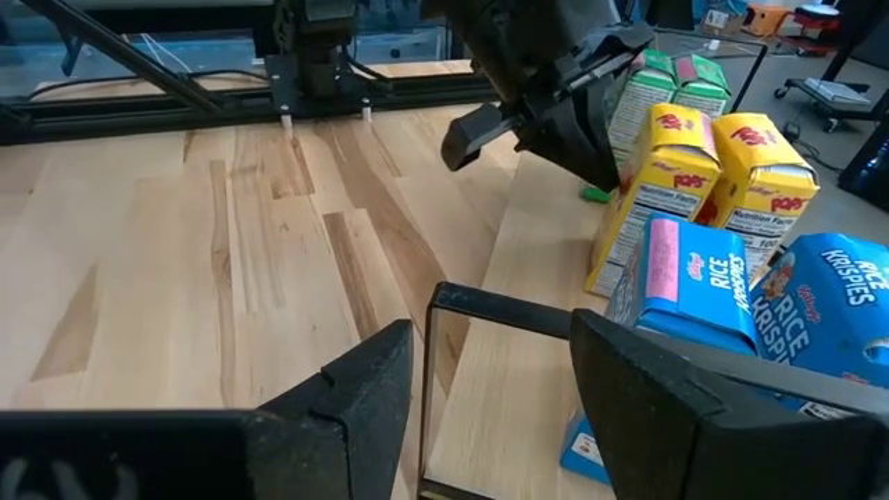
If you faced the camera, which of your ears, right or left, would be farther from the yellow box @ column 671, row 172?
Right
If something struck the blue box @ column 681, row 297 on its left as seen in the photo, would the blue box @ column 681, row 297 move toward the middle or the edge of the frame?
The edge
